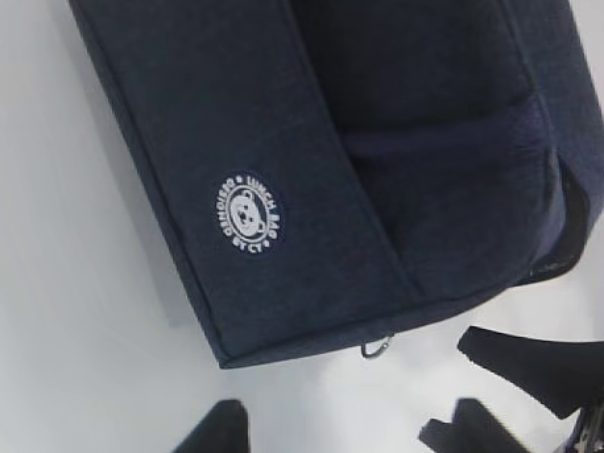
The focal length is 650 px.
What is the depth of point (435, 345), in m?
0.473
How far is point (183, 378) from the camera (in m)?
0.345
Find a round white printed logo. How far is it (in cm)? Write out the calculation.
Pixel: (248, 215)
Edge pixels: (229, 177), (264, 248)
Apparent span = sqrt((264 - 229)^2 + (248 - 177)^2) = 79 px
True span: about 3.3 cm
Distance = focal length * true span / apparent span = 650 * 3.3 / 79 = 27.2 cm
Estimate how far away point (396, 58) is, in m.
0.217
